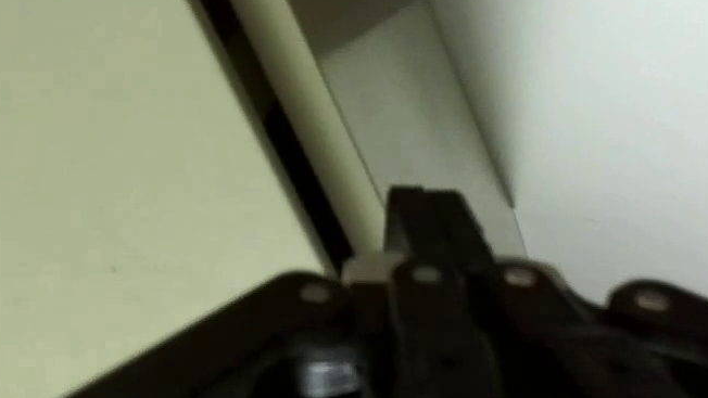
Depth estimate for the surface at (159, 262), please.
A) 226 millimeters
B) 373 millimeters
A) 226 millimeters

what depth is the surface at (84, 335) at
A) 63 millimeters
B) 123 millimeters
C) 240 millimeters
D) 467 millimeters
C) 240 millimeters

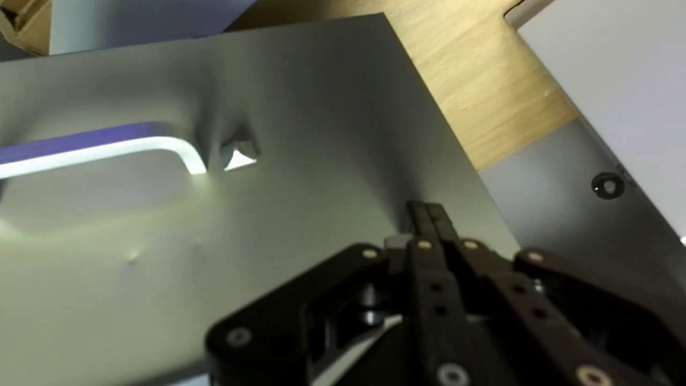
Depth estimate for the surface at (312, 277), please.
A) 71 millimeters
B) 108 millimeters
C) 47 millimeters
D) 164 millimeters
B) 108 millimeters

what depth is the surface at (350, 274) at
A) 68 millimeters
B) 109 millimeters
B) 109 millimeters

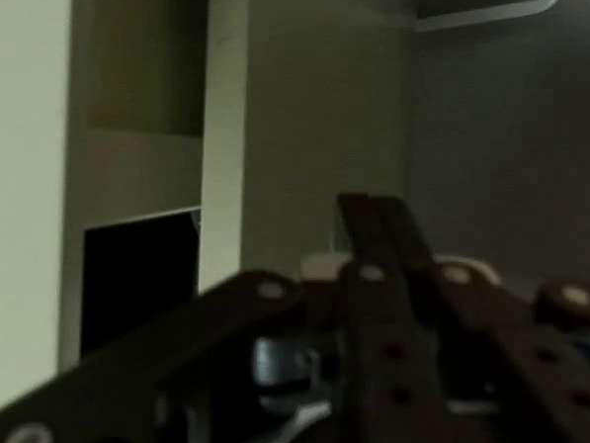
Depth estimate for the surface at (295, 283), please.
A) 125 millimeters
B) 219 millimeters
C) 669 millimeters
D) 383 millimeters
A) 125 millimeters

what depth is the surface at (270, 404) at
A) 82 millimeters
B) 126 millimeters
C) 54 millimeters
B) 126 millimeters

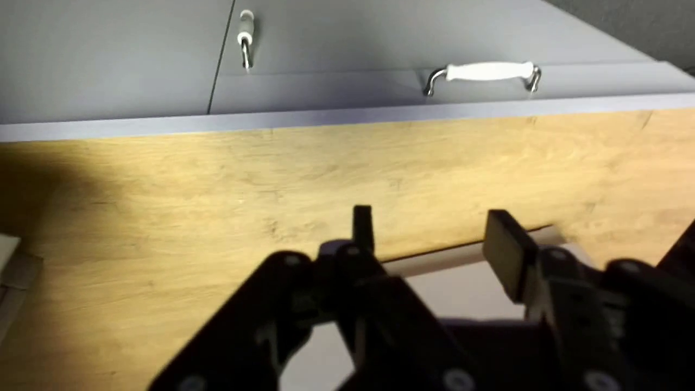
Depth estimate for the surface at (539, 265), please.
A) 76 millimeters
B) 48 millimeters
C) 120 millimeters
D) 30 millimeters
C) 120 millimeters

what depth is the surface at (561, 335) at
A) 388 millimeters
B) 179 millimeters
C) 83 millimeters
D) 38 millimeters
C) 83 millimeters

